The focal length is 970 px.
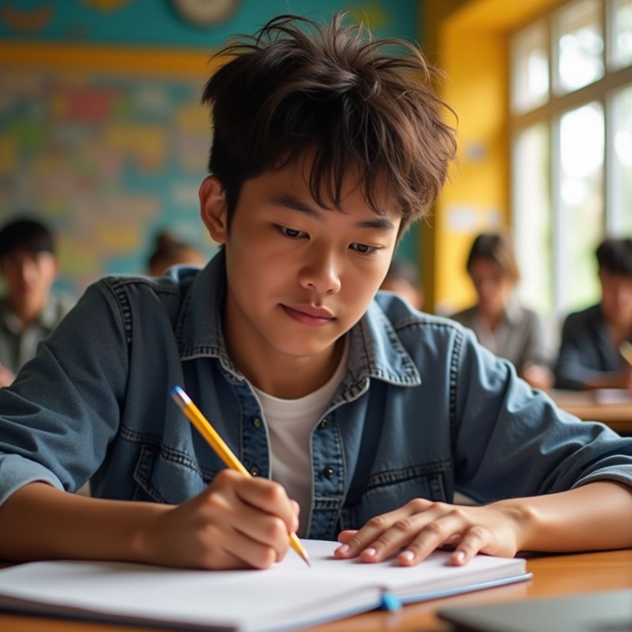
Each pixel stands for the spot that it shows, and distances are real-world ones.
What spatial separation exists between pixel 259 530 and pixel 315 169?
46 cm

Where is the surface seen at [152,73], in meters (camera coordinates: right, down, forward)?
(-1.10, -1.64, 6.52)

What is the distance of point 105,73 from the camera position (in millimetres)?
6476

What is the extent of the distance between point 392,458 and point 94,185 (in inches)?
218

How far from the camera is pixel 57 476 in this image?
1.09m

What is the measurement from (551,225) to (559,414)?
5.29m

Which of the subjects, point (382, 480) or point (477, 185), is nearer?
point (382, 480)

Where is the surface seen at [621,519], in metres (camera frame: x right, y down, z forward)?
(0.33, 0.22, 1.06)

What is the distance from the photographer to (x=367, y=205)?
1116 millimetres

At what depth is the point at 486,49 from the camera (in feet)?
21.9

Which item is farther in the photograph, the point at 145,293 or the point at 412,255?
the point at 412,255

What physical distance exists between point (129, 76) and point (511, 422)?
573 cm

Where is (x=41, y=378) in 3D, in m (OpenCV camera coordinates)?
(-0.33, 0.07, 1.15)

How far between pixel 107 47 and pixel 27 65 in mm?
536

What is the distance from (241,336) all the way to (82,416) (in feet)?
0.91

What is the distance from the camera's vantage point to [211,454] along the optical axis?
126 centimetres

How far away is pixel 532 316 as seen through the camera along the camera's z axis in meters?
5.07

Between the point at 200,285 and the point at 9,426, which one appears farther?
the point at 200,285

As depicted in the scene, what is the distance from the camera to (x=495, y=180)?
6738mm

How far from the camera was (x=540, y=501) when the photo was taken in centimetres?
105

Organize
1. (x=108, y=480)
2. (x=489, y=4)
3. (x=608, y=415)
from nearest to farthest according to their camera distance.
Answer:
(x=108, y=480) < (x=608, y=415) < (x=489, y=4)

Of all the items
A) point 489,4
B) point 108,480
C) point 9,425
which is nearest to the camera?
point 9,425

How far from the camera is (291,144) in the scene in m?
1.15
